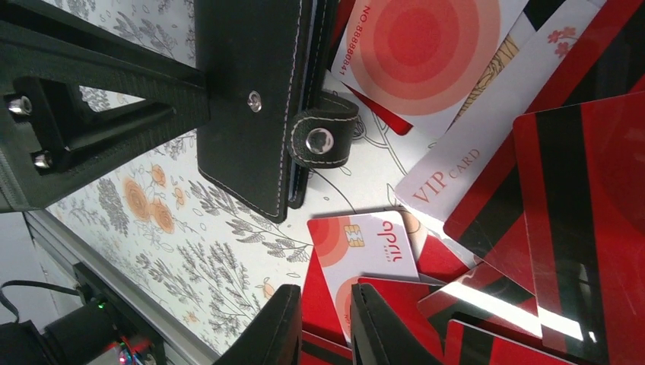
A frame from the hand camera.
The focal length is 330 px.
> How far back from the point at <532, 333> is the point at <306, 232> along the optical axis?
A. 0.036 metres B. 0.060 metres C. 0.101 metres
B
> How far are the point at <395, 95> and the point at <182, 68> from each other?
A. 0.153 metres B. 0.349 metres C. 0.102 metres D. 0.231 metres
C
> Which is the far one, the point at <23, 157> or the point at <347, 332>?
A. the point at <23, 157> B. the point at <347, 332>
B
